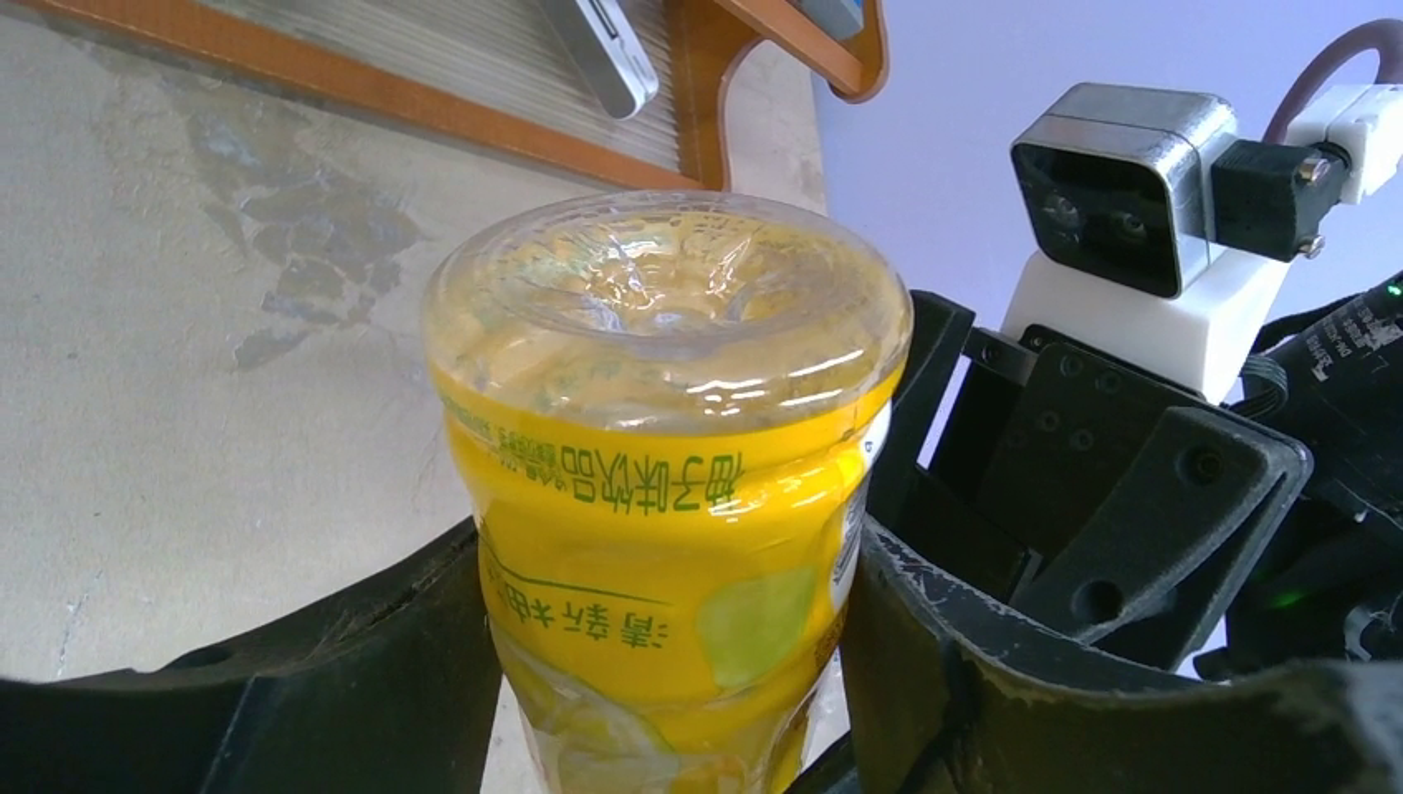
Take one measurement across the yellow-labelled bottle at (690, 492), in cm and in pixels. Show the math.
Physical span ≈ 5.1 cm
Endpoints: (470, 492), (861, 492)
Span in the image = 861 - 470 = 391 px
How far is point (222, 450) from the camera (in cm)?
29.3
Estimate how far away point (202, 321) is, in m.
0.292
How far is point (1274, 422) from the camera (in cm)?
19.3
